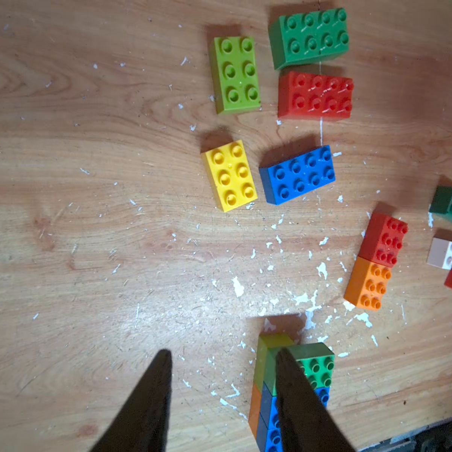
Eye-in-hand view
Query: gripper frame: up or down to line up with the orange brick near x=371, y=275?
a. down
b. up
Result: a. down
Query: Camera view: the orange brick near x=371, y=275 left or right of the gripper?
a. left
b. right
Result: b. right
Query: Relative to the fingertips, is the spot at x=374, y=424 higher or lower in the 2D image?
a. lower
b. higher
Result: a. lower
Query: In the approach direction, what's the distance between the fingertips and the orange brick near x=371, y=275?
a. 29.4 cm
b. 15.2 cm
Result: b. 15.2 cm
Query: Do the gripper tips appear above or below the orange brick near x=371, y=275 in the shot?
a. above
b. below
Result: b. below
